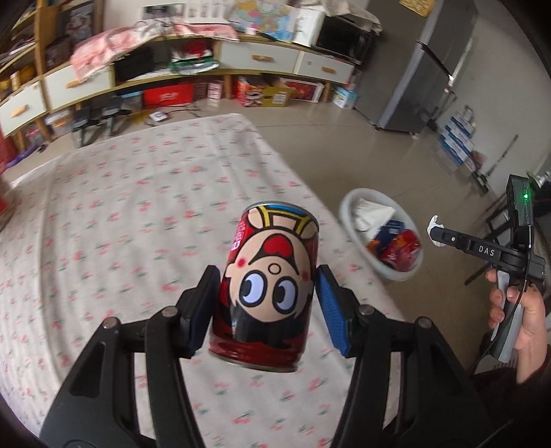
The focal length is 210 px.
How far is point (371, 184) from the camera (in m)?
0.919
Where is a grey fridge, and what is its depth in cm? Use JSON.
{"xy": [395, 95], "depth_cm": 112.2}
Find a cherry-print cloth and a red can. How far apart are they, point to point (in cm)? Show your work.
Cherry-print cloth: at (121, 223), depth ≈ 21.3 cm
Red can: at (261, 318), depth ≈ 8.2 cm
Offset in the image plane ≈ 17.7 cm
Depth offset = 21.3 - 8.2 = 13.1 cm
Distance = √(offset in the image plane² + depth offset²) = √(17.7² + 13.1²) = 22.0 cm
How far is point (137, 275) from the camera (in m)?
0.186
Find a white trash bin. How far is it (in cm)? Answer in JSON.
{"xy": [383, 271], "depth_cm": 26.4}
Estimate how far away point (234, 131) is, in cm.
36.1
